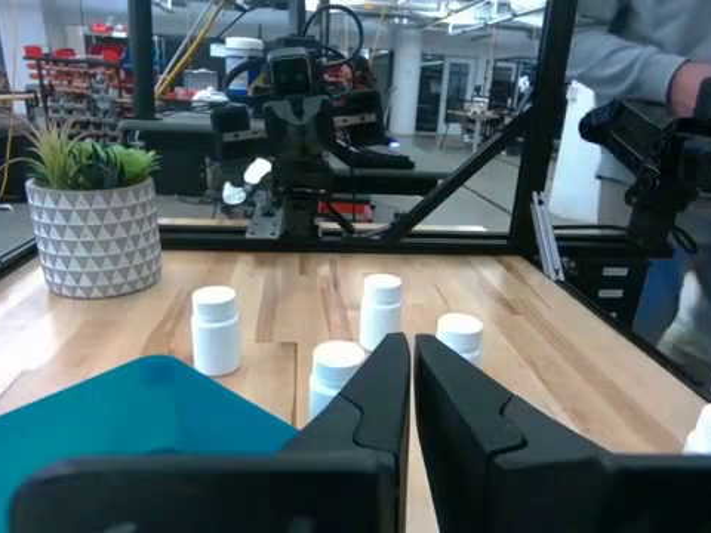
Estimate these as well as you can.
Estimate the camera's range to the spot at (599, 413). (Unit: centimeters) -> 39.1
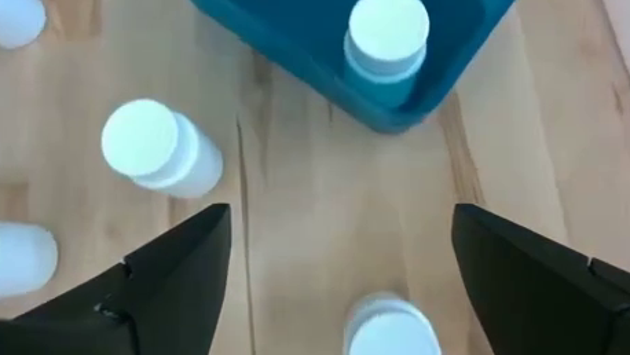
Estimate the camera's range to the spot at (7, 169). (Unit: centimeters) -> 27.4
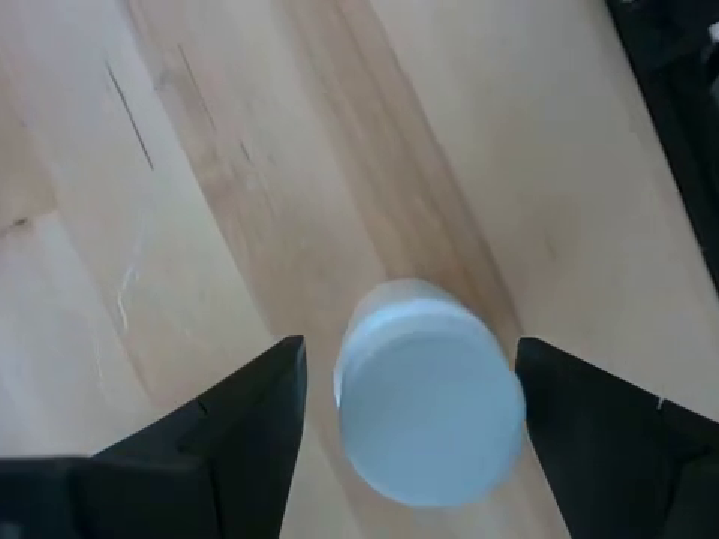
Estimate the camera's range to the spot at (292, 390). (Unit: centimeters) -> 9.0
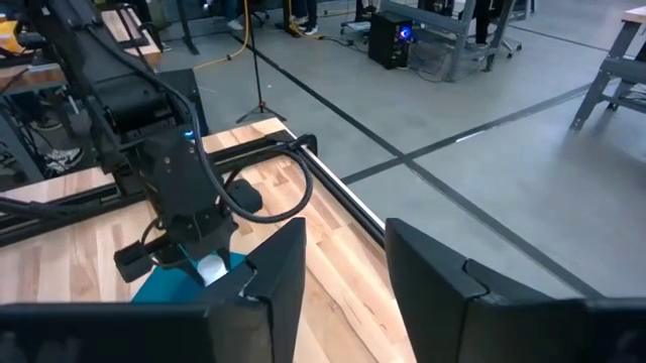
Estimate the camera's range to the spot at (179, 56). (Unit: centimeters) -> 403.1
